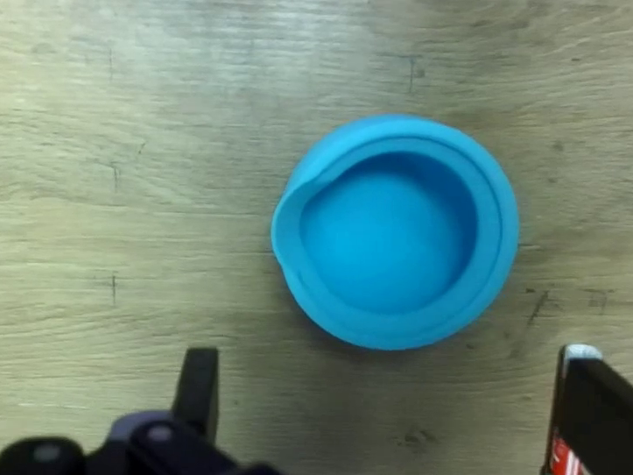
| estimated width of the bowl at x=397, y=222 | 10 centimeters |
